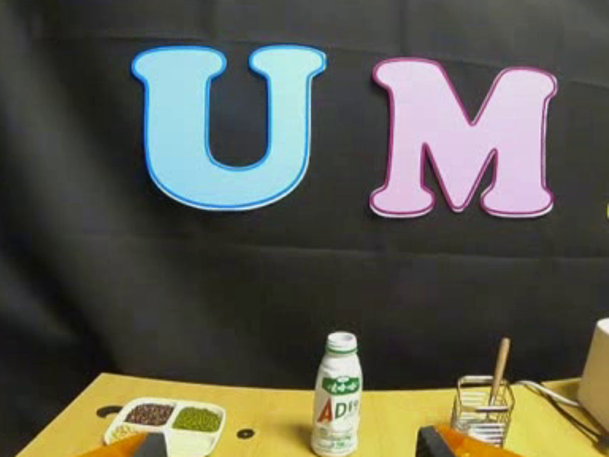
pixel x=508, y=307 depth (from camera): 98.8 cm
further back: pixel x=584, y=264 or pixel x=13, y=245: Pixel x=584, y=264
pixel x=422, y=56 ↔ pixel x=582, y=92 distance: 38.3 cm
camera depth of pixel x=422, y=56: 91.0 cm
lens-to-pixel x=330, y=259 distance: 94.6 cm
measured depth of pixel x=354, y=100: 90.8 cm
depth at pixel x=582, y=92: 95.4 cm
